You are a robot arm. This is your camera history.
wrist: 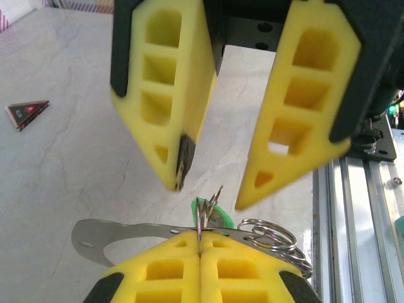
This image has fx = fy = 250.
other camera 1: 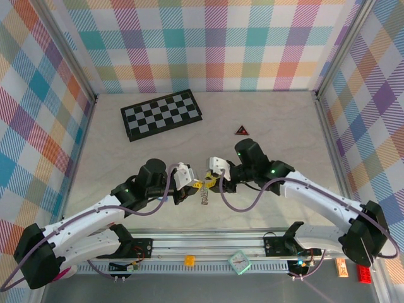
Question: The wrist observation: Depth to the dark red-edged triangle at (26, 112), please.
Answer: The camera's distance to the dark red-edged triangle at (26, 112) comes out to 15.5 inches.

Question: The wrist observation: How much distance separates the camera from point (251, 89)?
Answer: The distance from the camera to point (251, 89) is 17.1 inches.

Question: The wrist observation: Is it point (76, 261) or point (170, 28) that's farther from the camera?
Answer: In terms of distance to the camera, between point (76, 261) and point (170, 28) the larger belongs to point (76, 261).

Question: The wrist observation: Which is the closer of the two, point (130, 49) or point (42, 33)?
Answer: Looking at point (130, 49) and point (42, 33), the camera sits closer to point (130, 49).

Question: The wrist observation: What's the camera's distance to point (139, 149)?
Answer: Measured from the camera, point (139, 149) is 13.8 inches away.

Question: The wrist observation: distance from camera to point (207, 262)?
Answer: From the lens, point (207, 262) is about 2.7 inches away.

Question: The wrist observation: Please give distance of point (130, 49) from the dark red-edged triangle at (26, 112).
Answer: Going straight from point (130, 49) to the dark red-edged triangle at (26, 112) covers 16.1 inches.

